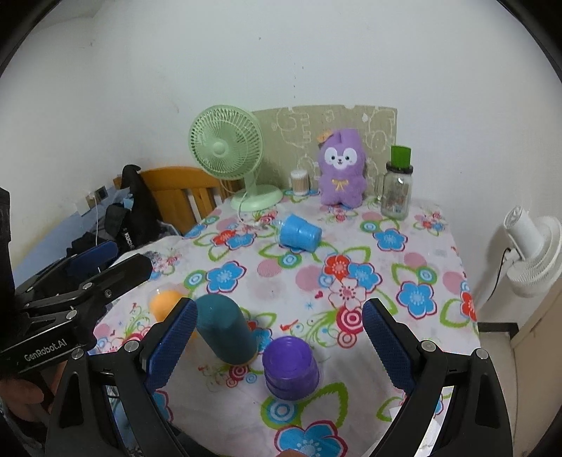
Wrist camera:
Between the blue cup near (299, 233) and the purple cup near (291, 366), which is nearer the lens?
The purple cup
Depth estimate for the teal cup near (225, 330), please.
Around 21.2 centimetres
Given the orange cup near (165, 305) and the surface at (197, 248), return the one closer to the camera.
The orange cup near (165, 305)
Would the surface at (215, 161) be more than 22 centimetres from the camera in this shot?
Yes
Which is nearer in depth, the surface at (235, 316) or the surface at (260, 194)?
The surface at (235, 316)
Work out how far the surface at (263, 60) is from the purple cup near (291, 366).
Around 74.7 centimetres
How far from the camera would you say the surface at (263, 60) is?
Around 49.3 centimetres
